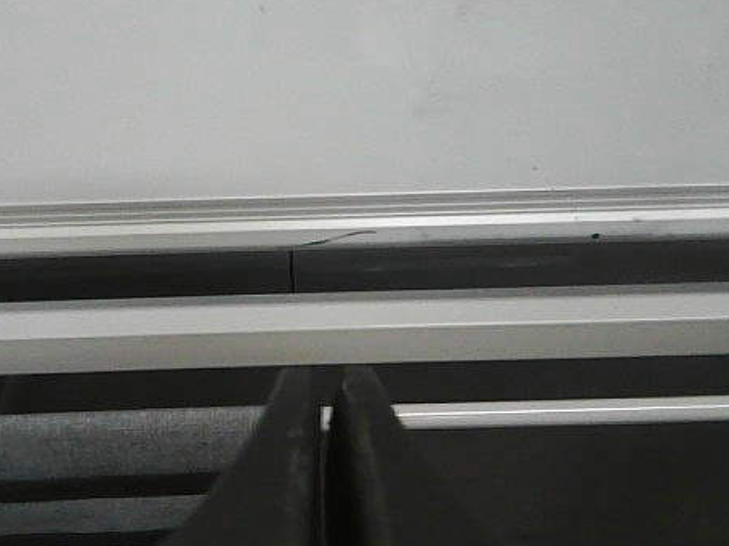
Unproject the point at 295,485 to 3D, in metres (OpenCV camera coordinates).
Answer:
(-0.007, 0.021, 0.082)

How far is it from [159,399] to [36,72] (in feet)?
0.49

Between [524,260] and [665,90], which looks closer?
[665,90]

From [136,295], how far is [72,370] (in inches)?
1.47

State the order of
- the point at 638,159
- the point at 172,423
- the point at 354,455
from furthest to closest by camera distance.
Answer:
the point at 172,423
the point at 638,159
the point at 354,455

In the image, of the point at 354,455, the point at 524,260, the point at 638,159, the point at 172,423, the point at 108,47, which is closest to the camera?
the point at 354,455

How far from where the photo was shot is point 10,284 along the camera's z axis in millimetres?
282

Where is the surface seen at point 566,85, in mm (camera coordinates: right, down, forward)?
(61, -57, 239)

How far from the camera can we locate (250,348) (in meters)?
0.30

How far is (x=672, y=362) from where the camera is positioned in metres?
0.33

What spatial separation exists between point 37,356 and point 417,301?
5.60 inches

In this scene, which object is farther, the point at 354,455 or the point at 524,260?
the point at 524,260

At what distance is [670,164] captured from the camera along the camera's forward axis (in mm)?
260

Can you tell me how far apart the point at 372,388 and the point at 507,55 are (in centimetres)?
15.5

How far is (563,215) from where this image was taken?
26.9cm

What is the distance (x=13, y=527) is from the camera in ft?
1.18

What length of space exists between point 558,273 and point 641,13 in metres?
0.10

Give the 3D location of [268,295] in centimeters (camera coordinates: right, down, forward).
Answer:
(-3.6, 0.8, 29.8)

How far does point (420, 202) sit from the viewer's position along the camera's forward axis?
0.870 feet

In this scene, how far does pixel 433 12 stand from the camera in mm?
222

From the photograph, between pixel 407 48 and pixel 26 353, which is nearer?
pixel 407 48

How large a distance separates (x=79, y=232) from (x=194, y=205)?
40 millimetres

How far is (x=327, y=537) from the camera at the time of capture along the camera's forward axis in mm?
108
